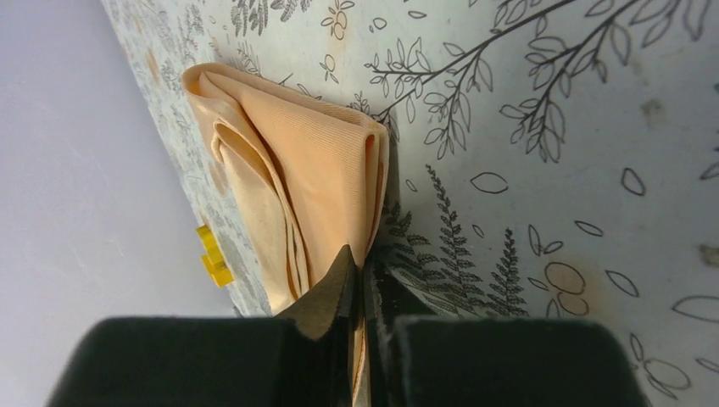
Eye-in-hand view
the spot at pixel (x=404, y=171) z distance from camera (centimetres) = 11
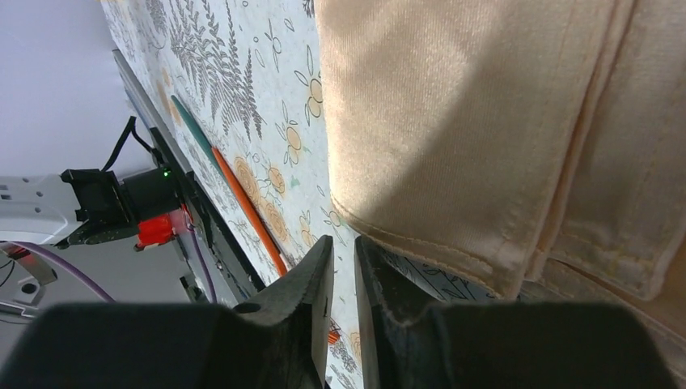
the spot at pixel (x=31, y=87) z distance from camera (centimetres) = 57
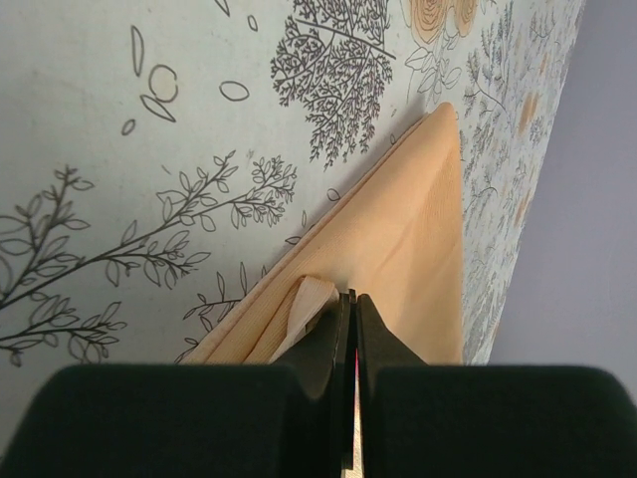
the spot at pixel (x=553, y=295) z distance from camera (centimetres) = 69
